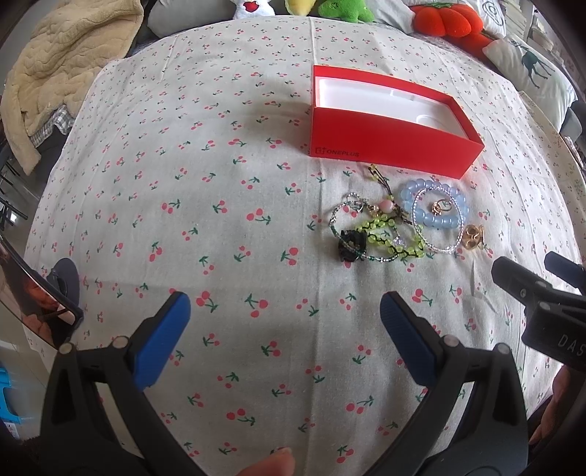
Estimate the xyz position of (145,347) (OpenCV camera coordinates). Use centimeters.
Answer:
(-4.8, 4.1, 6.0)

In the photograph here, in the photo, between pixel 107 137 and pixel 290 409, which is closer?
pixel 290 409

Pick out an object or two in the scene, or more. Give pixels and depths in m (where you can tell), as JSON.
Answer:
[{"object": "gold flower brooch", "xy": [473, 236], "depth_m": 0.157}, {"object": "green bead bracelet", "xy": [388, 241]}, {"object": "pale blue bead bracelet", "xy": [433, 204]}, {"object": "black charm", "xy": [351, 244], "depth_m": 0.159}, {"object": "cherry-print cloth", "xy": [219, 190], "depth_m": 0.185}, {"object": "clear crystal strand", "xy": [439, 234]}]

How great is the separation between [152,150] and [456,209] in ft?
1.083

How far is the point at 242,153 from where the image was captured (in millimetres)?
200

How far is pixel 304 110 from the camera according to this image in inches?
9.15

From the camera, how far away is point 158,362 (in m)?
0.066

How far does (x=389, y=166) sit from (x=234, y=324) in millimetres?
196

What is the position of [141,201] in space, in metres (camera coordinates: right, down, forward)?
(-0.138, -0.028, 0.187)

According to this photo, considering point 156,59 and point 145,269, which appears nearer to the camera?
point 145,269

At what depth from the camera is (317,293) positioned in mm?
147

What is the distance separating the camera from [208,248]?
0.166 meters

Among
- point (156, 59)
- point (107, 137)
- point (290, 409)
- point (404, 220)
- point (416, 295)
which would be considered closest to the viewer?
point (290, 409)

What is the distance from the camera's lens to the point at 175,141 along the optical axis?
216 mm

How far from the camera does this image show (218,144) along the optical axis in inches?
8.18

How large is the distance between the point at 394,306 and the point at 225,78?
13.47 inches

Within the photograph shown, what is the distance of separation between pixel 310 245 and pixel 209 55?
0.398 meters

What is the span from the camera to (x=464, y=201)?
0.175m
